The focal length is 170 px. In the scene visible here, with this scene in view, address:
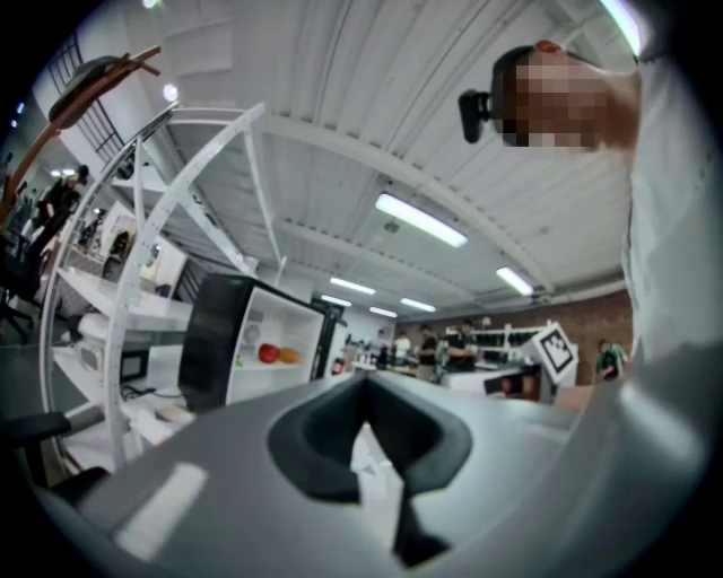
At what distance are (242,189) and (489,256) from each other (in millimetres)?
3495

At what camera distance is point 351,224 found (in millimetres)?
2726

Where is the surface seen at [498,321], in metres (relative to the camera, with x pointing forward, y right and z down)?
(3.797, 3.606, 0.849)

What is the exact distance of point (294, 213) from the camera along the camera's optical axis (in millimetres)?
2723

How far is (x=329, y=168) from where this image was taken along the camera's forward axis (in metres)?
1.762

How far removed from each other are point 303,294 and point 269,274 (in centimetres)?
130.3

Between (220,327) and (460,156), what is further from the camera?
(460,156)

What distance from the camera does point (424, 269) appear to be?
366.6 centimetres

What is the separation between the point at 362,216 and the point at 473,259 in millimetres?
2167

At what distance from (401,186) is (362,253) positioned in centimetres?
173.8

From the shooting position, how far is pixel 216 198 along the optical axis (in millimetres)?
955

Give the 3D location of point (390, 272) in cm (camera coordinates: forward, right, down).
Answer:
(403.6, 64.7, -40.5)

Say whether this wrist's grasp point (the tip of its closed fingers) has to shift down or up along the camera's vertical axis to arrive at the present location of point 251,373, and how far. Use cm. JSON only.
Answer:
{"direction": "down", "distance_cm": 28.4}

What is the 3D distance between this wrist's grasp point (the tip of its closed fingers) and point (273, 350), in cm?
59.2

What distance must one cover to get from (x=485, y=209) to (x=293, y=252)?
411.4 cm

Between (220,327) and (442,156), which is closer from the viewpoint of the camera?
(220,327)

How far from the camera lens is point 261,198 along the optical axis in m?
0.947

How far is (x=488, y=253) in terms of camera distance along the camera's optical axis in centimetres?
252.5

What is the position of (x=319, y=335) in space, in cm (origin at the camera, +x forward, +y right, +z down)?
(71.9, -19.4, 20.4)

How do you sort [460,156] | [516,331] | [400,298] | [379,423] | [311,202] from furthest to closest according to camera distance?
[400,298] → [516,331] → [311,202] → [460,156] → [379,423]

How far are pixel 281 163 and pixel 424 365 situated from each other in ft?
12.940

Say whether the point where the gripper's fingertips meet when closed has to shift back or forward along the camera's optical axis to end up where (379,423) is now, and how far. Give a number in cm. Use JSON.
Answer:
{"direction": "back", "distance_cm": 2.1}

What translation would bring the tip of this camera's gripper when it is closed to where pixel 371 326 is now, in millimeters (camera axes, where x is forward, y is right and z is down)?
(5108, 233, 1117)

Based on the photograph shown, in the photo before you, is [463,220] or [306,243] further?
[306,243]

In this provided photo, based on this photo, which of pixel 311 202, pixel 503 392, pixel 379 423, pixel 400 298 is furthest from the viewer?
pixel 400 298

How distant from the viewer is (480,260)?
2772 mm

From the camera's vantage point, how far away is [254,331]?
0.623m
